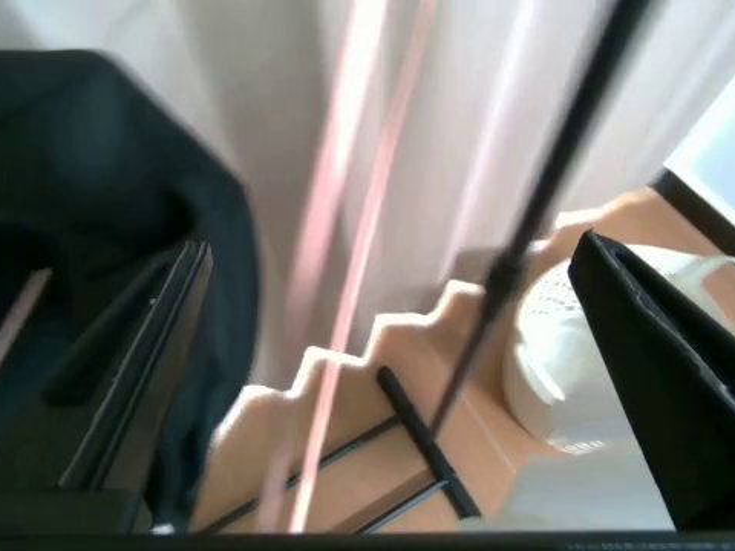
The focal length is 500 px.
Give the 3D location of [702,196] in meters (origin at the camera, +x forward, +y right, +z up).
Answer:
(1.374, 0.908, 0.214)

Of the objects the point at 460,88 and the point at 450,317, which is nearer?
the point at 460,88

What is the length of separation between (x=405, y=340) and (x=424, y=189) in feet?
1.823

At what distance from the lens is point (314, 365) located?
1.304m

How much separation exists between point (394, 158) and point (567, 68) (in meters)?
0.294

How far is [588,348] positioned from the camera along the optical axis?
4.185 ft

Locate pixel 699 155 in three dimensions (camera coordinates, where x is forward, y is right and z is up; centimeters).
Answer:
(132.6, 86.9, 31.6)

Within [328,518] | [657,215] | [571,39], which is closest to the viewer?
[571,39]

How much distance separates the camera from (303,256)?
0.863 m

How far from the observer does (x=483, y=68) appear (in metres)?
0.669

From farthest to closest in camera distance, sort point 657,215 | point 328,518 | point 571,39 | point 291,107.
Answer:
point 657,215
point 328,518
point 571,39
point 291,107

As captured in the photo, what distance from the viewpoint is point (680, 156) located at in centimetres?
136.8

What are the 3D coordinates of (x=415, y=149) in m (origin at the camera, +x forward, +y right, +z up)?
(0.782, 0.075, 0.197)

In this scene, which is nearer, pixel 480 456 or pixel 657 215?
pixel 480 456

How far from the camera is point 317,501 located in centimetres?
113.8

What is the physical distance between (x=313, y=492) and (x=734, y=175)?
4.229ft

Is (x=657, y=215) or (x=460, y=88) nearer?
(x=460, y=88)

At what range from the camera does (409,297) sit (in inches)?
49.89

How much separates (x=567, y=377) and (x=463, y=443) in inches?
12.07

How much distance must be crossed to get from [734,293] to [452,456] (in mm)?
874

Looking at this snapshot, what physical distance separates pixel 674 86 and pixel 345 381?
0.970 m

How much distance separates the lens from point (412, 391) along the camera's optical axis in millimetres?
1262

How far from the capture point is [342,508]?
1129mm
